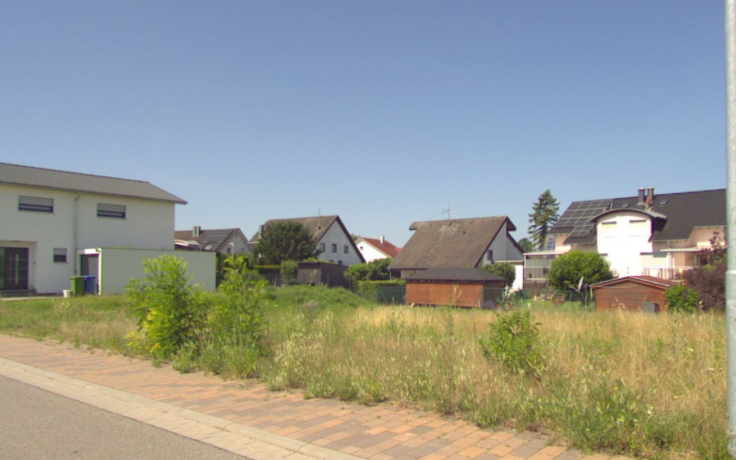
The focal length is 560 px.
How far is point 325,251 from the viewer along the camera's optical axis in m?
79.9

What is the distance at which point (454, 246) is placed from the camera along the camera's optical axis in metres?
64.4

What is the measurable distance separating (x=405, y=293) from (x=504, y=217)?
23.8 m

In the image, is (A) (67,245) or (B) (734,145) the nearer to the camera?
(B) (734,145)

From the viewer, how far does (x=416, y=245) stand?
6830 centimetres

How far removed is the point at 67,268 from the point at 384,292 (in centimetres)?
2198

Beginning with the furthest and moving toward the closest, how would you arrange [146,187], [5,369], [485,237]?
[485,237], [146,187], [5,369]

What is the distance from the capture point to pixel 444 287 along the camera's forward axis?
129 feet

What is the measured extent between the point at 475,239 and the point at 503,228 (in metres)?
3.81

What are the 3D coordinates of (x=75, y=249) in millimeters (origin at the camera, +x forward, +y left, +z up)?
(31095, 16197, -1066)

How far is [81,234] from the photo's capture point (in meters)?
31.4

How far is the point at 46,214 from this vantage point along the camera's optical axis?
30294mm

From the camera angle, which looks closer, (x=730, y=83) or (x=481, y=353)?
(x=730, y=83)

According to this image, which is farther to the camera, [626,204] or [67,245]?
[626,204]

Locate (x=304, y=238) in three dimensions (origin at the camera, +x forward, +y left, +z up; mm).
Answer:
(66026, 7531, -1092)

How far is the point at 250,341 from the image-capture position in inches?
319

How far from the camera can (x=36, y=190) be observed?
29.2 metres

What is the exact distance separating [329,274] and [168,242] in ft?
40.3

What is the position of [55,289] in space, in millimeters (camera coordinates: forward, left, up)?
(30207, 16867, -3142)

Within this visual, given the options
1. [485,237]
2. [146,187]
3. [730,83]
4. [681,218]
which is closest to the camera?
[730,83]

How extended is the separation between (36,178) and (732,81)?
34988mm

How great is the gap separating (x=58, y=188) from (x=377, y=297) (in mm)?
22560

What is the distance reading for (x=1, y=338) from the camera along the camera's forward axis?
12.5 meters
